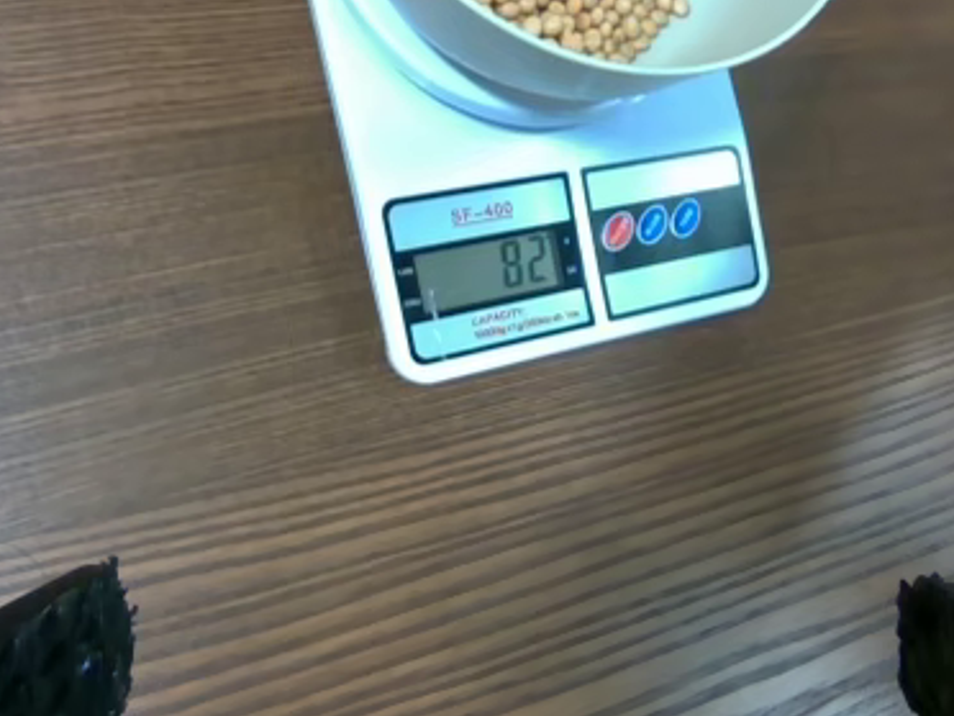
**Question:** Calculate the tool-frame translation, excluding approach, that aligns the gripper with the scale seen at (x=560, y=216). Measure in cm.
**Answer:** right by 0.8; down by 2.4

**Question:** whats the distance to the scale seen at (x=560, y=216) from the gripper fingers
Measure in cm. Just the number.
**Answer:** 21.2

